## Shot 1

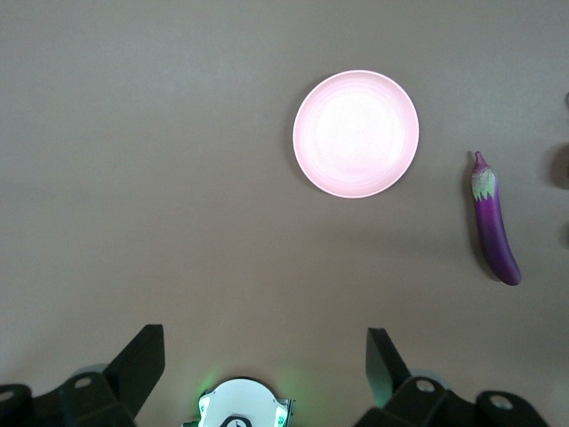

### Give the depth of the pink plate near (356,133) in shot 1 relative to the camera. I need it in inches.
Roughly 22.2 inches.

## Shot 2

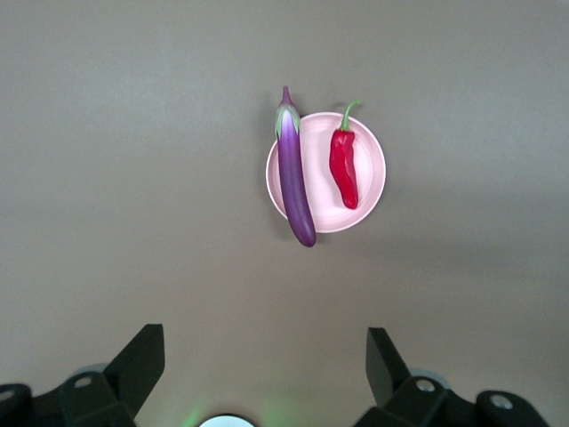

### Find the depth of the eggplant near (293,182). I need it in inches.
Roughly 21.2 inches.

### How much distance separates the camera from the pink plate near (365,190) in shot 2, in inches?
Roughly 23.3 inches.

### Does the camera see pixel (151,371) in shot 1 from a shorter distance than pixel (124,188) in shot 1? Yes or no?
Yes.

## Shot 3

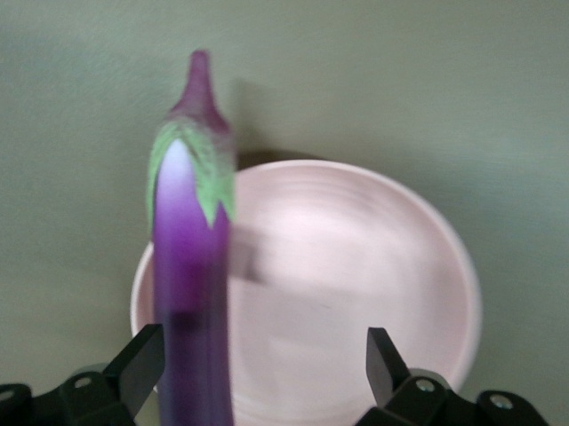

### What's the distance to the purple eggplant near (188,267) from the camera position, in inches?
Roughly 5.6 inches.

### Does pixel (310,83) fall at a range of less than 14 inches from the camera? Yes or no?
Yes.

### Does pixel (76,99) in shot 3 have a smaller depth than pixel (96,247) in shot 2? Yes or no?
Yes.

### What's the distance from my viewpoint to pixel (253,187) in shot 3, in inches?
Roughly 7.6 inches.

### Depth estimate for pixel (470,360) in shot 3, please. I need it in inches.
Roughly 9.4 inches.

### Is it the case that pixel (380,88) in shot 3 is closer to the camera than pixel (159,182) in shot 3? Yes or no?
No.

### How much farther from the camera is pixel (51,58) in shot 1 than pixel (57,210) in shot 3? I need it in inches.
13.7 inches.

